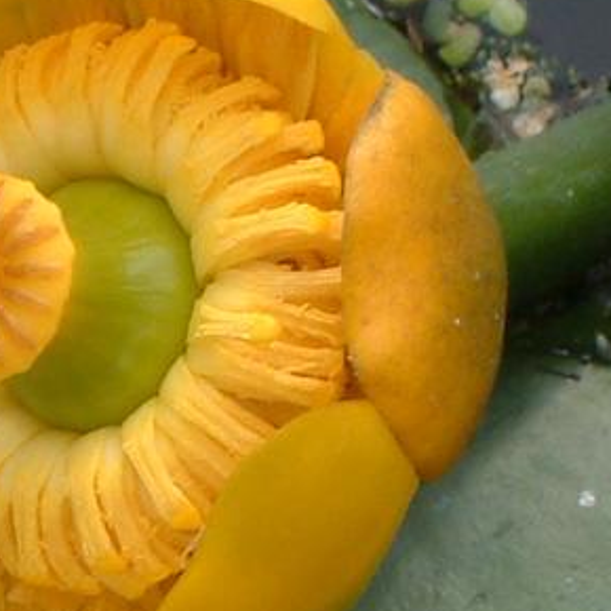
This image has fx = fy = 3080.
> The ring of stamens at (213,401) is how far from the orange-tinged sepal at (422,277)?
1.1 cm
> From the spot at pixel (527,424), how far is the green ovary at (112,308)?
3.0 cm
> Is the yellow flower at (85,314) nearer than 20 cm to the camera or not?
Yes
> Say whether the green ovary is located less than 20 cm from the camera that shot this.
Yes
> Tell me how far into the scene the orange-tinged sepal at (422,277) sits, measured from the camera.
13.9 cm
